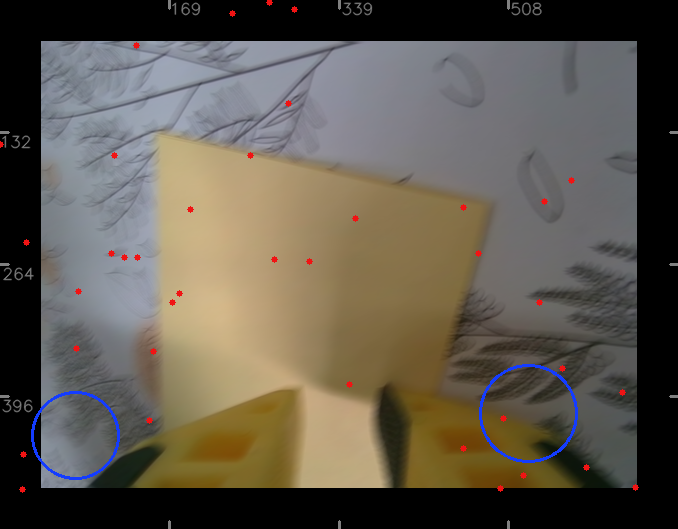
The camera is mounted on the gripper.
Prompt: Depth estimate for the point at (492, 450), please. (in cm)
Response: Approximately 6.2 cm.

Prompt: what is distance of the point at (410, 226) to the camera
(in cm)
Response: Close to 7.8 cm.

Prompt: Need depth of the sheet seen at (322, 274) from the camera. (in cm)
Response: Maybe 9.2 cm.

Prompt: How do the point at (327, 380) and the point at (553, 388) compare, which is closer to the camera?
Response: The point at (553, 388) is closer.

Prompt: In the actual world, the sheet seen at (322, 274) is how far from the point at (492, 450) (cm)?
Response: Approximately 5.2 cm.

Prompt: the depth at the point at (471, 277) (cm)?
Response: 7.5 cm.

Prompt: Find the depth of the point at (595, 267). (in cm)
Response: Close to 6.5 cm.

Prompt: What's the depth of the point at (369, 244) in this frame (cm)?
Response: The depth is 8.4 cm.

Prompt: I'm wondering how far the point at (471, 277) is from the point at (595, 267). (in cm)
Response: Around 2.2 cm, point to point.

